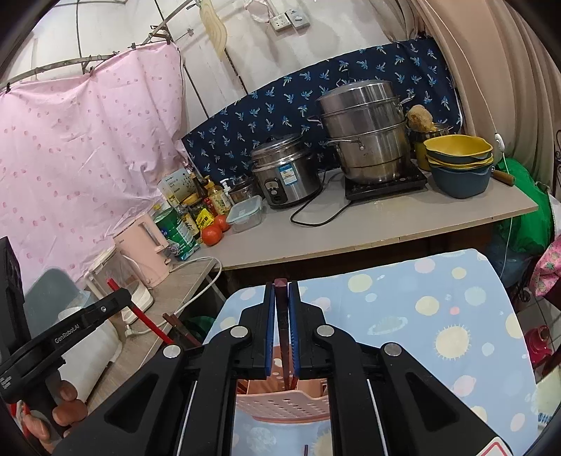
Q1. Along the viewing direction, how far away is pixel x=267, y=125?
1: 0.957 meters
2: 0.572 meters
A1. 1

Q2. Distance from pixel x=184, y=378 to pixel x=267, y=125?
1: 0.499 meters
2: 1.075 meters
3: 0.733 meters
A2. 2

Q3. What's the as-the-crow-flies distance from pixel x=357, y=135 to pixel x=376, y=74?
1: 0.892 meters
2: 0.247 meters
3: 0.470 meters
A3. 3

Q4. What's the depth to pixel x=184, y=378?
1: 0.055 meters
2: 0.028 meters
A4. 1

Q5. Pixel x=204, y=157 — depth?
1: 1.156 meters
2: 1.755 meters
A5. 1

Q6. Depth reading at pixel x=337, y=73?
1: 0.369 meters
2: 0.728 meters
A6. 2

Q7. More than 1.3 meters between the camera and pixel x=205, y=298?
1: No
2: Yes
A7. 1

